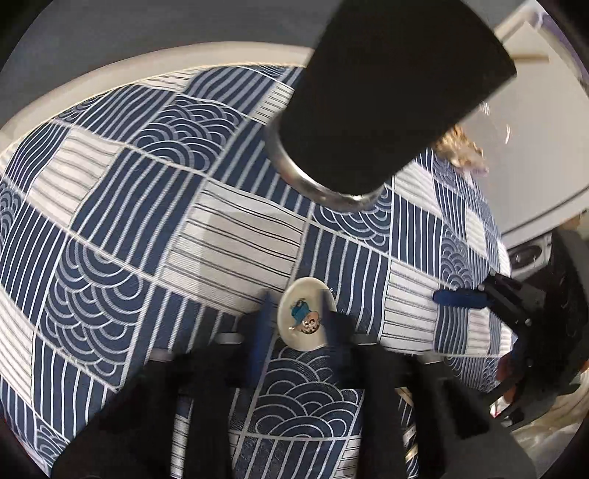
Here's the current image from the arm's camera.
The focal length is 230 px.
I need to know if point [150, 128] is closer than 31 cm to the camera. Yes.
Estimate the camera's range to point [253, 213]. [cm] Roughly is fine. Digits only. 14
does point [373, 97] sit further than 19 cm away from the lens No.
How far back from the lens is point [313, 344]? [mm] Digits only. 122
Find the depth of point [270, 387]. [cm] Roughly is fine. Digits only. 11
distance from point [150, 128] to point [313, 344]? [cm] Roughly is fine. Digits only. 19
